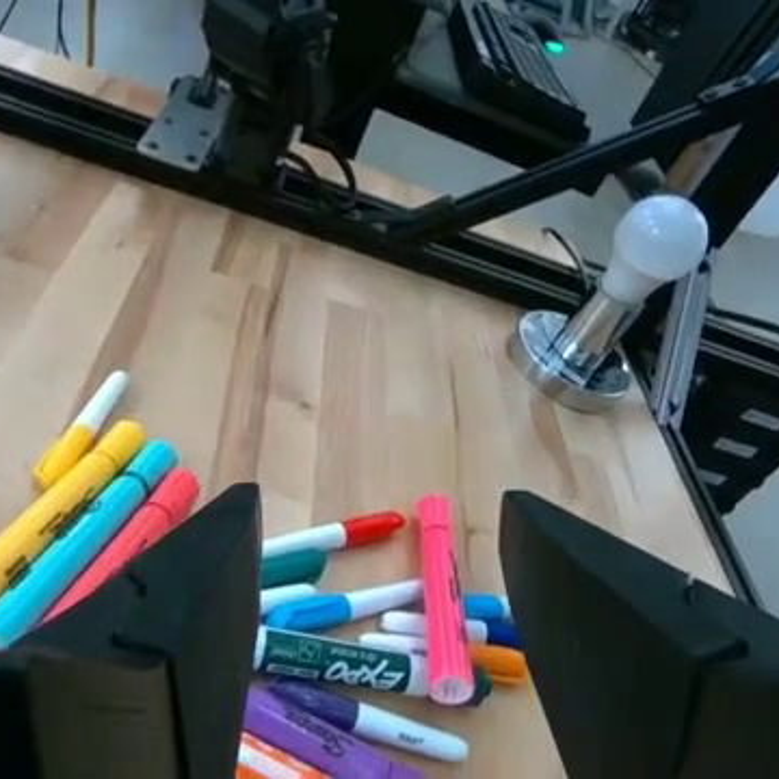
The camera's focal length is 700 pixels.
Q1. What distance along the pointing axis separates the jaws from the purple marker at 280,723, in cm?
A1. Looks like 10.6 cm.

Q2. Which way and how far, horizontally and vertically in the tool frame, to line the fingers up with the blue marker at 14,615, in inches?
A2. Go 4.9 in left and 4.2 in down.

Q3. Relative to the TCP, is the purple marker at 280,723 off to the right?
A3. No.

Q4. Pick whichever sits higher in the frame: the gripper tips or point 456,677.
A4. The gripper tips are higher in the frame.

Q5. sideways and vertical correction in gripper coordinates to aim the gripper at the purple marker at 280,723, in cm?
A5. Go 2.8 cm left and 14.8 cm down.

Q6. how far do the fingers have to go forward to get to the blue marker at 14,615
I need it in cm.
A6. 11.5 cm along the approach axis.

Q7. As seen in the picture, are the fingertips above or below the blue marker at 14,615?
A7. In the picture, the fingertips are above the blue marker at 14,615.

